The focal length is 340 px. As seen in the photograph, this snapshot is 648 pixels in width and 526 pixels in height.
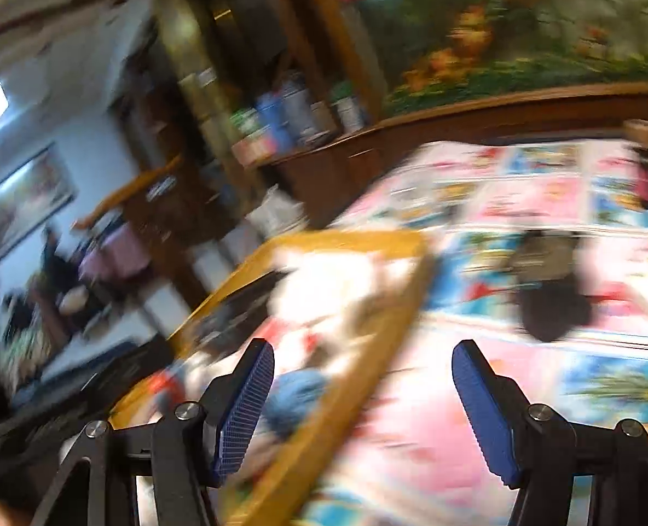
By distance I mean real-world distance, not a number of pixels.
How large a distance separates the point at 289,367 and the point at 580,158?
0.484m

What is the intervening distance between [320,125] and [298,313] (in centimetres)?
162.2

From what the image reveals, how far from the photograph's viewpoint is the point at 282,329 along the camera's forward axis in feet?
0.846

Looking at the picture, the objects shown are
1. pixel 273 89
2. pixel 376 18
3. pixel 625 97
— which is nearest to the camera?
pixel 625 97

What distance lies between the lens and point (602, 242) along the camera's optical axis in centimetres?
23.0

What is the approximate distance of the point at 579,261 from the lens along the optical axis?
229mm

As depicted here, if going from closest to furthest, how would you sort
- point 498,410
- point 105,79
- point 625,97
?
1. point 498,410
2. point 625,97
3. point 105,79

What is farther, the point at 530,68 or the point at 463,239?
the point at 530,68

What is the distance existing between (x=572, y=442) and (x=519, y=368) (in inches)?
6.02

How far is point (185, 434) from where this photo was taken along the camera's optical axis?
0.068 meters

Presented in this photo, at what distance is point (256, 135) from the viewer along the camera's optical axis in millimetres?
1951

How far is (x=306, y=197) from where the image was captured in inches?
73.92

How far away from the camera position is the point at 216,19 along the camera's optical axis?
6.042 ft

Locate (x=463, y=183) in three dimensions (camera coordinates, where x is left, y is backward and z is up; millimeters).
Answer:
(-206, -460, 118)

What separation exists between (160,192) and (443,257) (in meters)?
4.382

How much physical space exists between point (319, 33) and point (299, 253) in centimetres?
151.3

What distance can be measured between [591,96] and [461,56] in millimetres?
535

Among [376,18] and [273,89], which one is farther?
[273,89]

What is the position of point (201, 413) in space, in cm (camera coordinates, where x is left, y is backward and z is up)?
(3.3, -7.7, -3.9)

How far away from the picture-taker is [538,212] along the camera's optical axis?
316mm

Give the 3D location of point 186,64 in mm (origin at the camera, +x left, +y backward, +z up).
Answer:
(1043, -1989, 1420)

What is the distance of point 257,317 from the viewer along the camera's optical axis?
0.277 meters

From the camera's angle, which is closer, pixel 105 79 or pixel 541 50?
pixel 541 50
